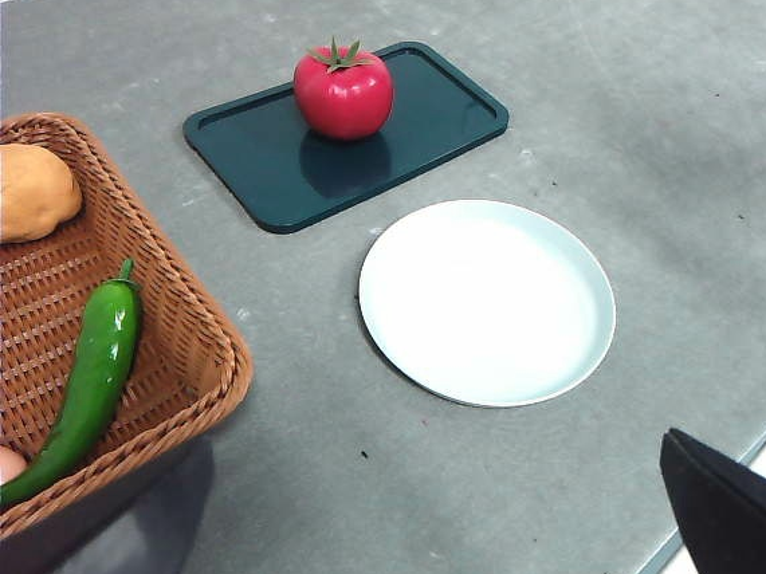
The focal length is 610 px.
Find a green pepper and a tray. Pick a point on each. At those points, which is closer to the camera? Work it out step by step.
Green pepper: pixel (94, 370), depth ~ 35.2 cm
Tray: pixel (270, 169), depth ~ 51.4 cm
Compare the depths: 35.2 < 51.4
Closer: green pepper
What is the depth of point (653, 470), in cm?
39.1
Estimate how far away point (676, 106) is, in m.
0.637
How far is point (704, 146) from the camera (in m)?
0.601
